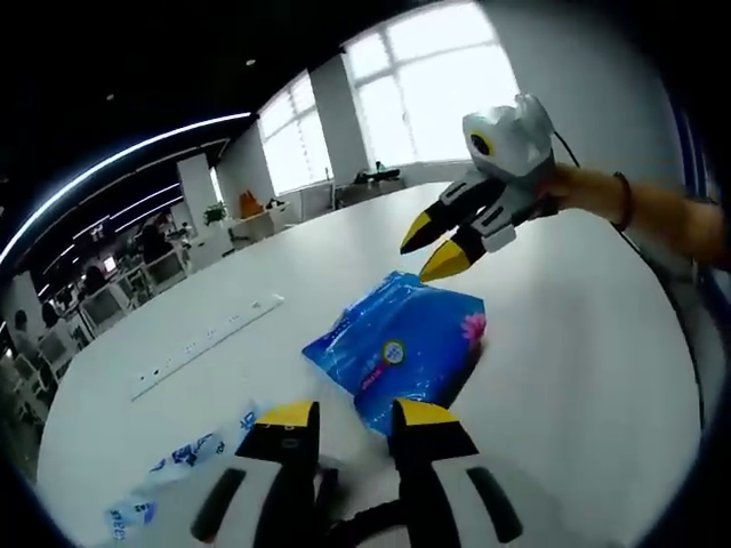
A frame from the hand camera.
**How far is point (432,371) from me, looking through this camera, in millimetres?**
Looks like 150 mm.

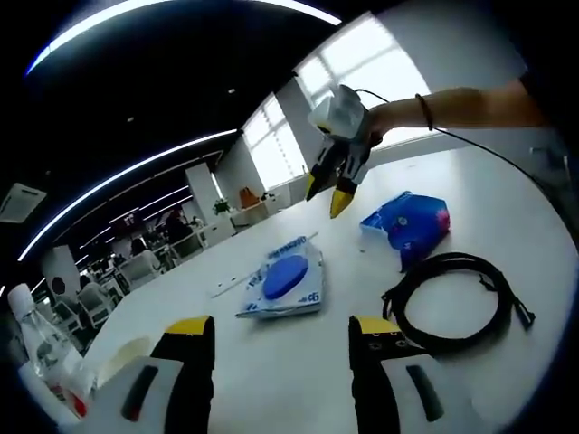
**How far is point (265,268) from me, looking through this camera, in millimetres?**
Looks like 358 mm.

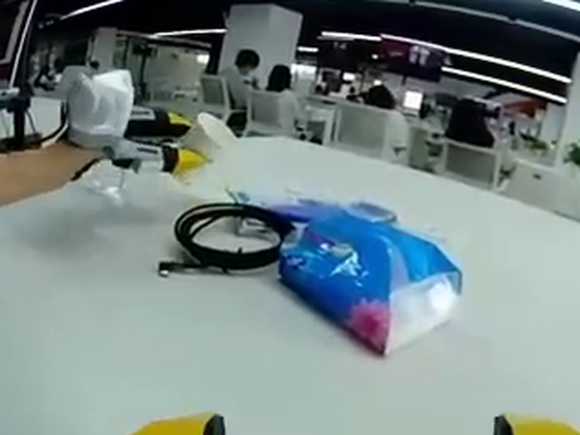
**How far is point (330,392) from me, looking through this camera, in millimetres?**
Looks like 227 mm.

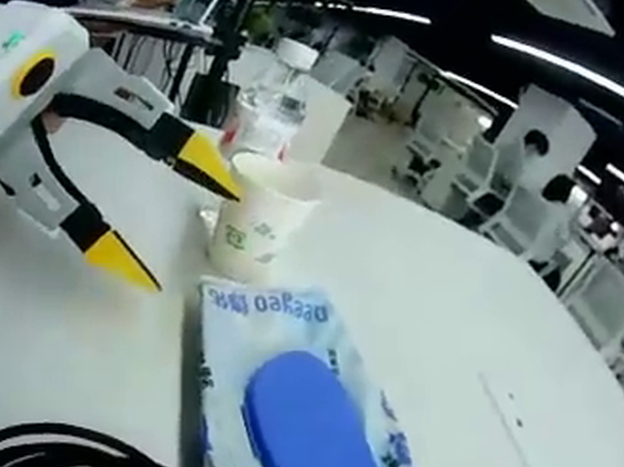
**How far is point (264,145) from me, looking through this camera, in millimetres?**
Looks like 324 mm.

